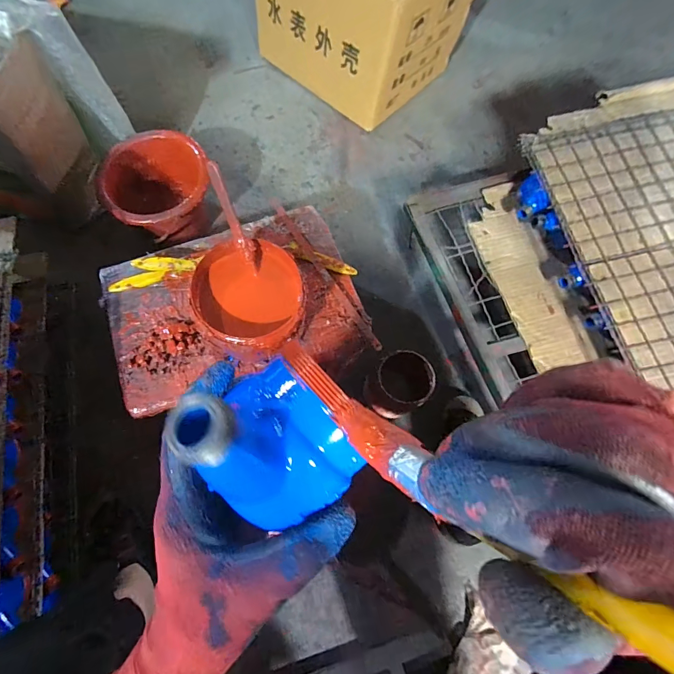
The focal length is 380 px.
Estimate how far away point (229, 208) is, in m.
0.485
